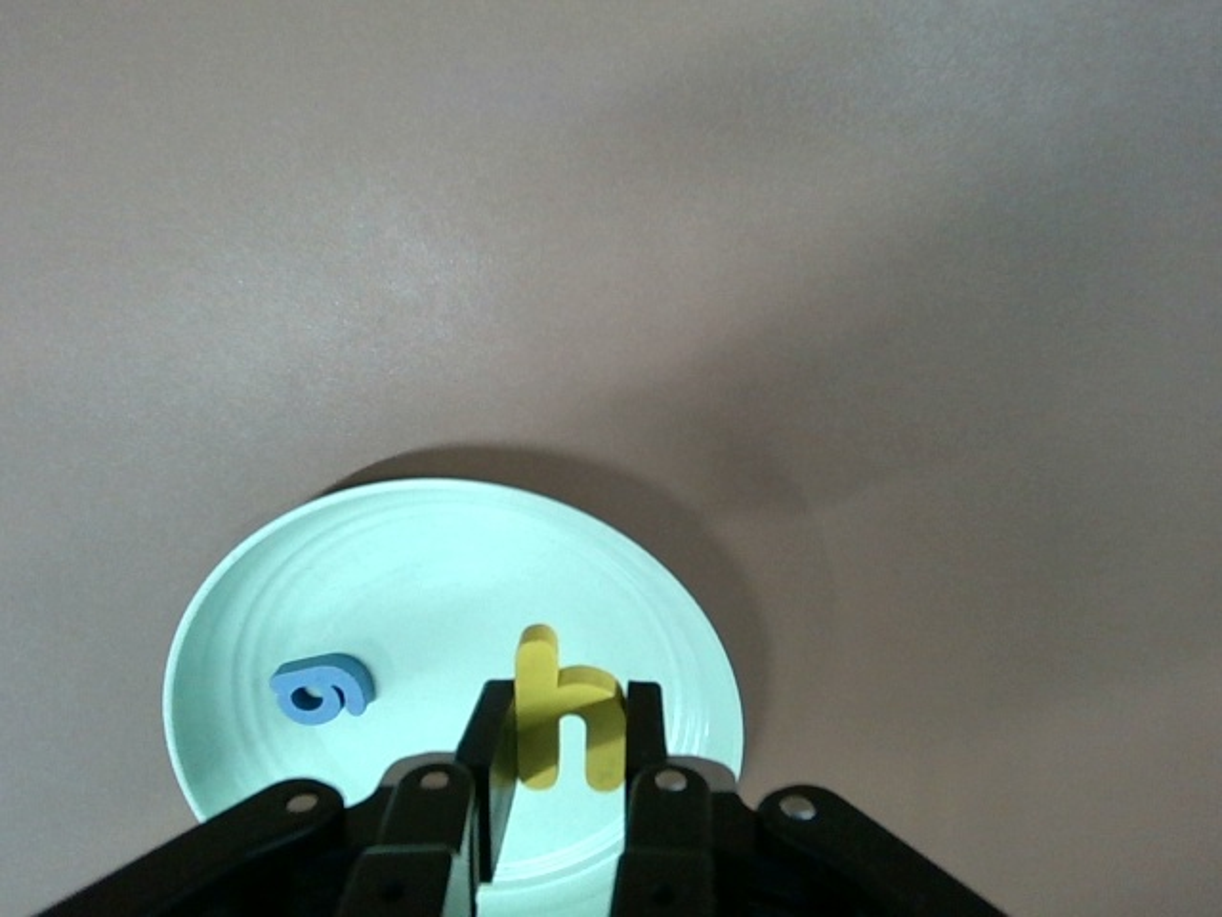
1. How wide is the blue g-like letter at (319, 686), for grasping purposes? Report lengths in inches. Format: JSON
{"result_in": 1.4}
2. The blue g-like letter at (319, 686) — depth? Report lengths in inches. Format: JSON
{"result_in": 10.5}
